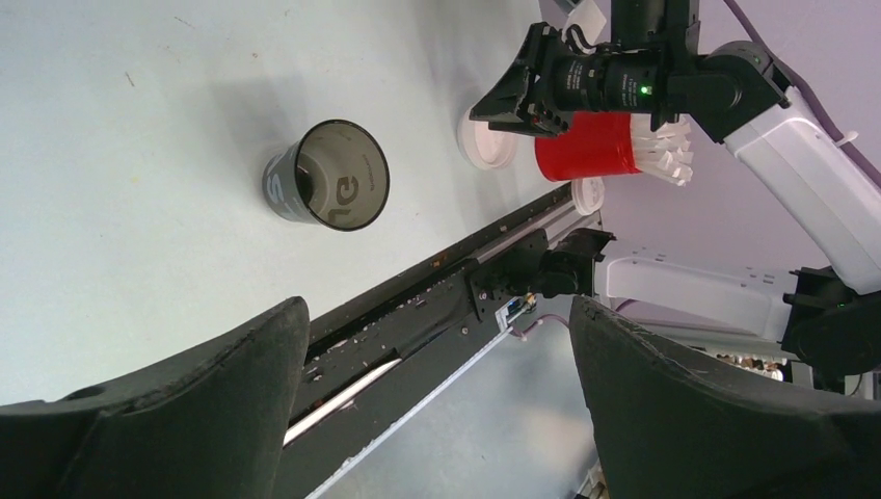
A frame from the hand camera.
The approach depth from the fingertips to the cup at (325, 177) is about 25 centimetres.
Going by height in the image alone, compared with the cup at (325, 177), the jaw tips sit lower.
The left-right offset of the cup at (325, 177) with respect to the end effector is 11 centimetres left.
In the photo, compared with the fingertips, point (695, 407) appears lower.
